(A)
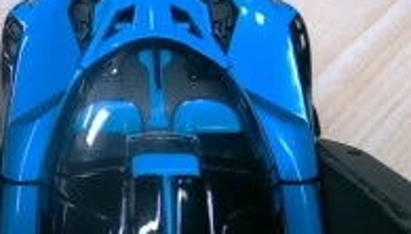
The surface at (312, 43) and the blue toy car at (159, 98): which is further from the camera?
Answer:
the surface at (312, 43)
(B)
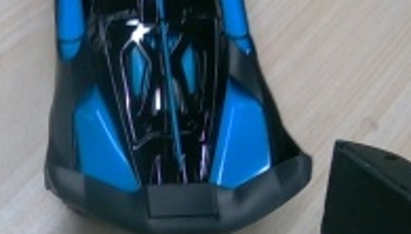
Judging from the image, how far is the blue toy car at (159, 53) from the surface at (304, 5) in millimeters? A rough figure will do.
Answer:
roughly 87 millimeters
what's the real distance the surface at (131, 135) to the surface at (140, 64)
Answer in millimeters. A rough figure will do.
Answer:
roughly 22 millimeters
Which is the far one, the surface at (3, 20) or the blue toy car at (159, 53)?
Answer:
the surface at (3, 20)
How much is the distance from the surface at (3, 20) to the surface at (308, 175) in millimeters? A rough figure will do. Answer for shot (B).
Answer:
roughly 121 millimeters
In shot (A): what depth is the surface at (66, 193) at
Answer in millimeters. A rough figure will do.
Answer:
roughly 72 millimeters
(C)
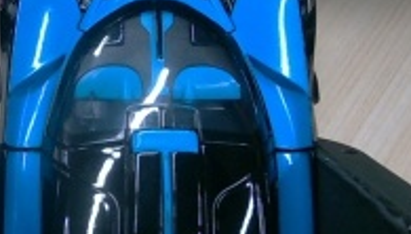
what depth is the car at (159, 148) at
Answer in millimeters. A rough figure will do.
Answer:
roughly 74 millimeters
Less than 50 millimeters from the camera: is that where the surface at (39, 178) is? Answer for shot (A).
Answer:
no
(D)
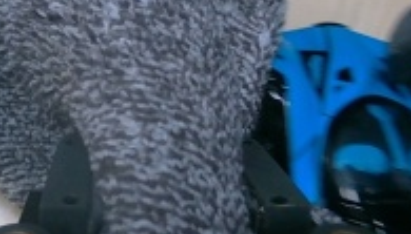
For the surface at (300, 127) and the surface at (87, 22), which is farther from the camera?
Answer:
the surface at (300, 127)
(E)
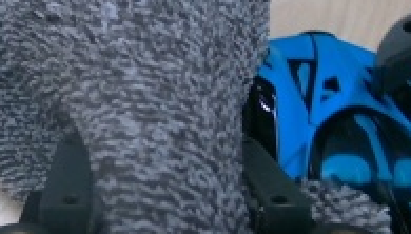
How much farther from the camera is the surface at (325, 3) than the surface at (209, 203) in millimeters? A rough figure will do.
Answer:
roughly 115 millimeters
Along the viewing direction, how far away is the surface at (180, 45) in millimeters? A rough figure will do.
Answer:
roughly 84 millimeters
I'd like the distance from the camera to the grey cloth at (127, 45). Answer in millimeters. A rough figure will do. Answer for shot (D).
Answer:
roughly 83 millimeters
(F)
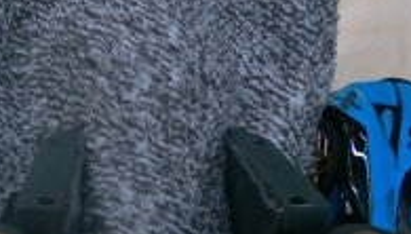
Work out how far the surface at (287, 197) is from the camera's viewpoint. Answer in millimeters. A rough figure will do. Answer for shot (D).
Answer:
roughly 76 millimeters
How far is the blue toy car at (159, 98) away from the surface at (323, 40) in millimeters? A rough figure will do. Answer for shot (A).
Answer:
roughly 72 millimeters
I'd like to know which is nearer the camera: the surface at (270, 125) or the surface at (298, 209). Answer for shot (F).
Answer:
the surface at (298, 209)
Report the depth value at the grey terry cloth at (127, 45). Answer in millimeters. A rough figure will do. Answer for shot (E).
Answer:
roughly 81 millimeters
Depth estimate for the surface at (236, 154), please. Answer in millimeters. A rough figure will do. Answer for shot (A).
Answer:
roughly 80 millimeters
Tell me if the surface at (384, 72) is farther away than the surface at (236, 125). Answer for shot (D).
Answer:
yes
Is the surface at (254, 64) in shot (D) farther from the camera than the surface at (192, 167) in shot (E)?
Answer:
yes
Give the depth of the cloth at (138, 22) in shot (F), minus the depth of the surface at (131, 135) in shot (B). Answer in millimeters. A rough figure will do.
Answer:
-37 millimeters
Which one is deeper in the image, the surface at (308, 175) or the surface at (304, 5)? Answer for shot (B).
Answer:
the surface at (304, 5)
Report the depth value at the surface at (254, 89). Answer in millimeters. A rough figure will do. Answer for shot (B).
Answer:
roughly 139 millimeters
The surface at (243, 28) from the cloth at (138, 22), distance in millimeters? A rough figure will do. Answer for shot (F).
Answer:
roughly 23 millimeters
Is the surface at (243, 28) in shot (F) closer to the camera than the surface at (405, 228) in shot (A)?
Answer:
no
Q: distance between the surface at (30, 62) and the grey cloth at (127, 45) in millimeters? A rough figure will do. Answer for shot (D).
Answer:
roughly 22 millimeters
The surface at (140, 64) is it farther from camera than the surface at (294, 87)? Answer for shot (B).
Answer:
no
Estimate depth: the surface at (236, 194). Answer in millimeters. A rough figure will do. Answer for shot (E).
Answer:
roughly 74 millimeters
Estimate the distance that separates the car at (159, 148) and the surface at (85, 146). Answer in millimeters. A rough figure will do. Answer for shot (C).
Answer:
roughly 13 millimeters
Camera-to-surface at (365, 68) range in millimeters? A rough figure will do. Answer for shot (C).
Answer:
roughly 170 millimeters
